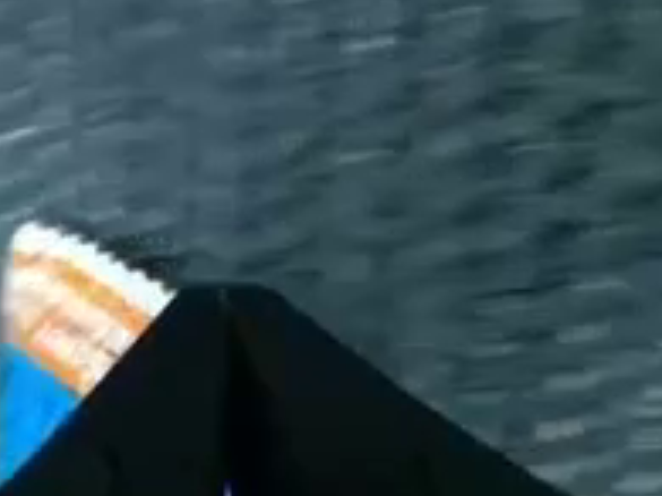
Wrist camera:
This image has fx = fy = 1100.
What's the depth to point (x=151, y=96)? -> approx. 106 millimetres
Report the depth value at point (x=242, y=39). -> approx. 98 millimetres
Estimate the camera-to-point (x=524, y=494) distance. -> approx. 70 millimetres
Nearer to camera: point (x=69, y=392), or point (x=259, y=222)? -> point (x=259, y=222)
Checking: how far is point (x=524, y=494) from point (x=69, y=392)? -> approx. 74 millimetres
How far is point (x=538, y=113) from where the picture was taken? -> approx. 88 millimetres
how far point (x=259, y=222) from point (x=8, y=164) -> approx. 33 millimetres
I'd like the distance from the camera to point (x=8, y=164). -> approx. 121 millimetres
